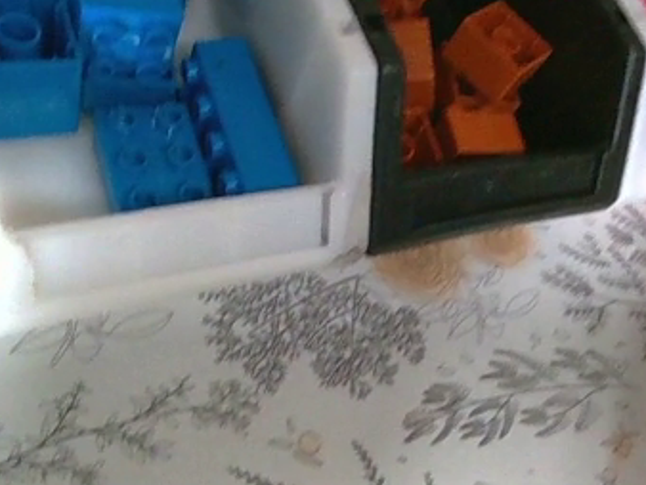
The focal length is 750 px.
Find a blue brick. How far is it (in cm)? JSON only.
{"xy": [243, 146], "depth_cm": 25.1}
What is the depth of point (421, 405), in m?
0.270
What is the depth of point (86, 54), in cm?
24.0
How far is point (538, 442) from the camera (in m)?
0.281
